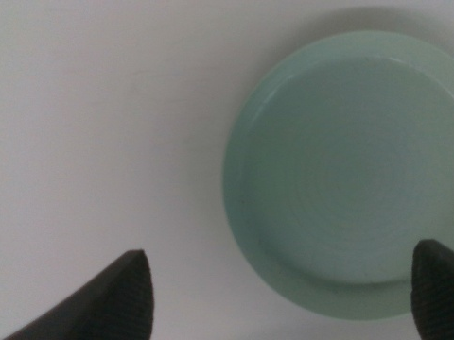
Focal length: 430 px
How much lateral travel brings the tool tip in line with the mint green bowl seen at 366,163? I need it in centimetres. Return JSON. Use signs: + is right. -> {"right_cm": 6.1}
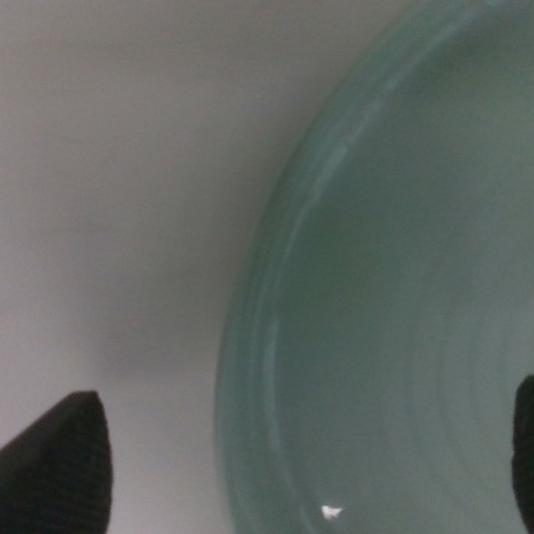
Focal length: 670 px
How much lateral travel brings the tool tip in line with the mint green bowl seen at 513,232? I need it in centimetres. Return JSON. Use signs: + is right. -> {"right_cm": 4.5}
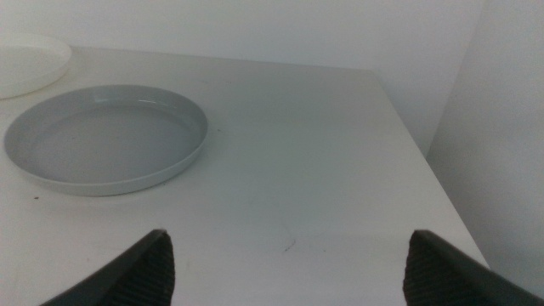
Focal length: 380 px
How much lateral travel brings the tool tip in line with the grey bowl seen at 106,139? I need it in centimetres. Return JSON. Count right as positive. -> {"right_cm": -17.8}
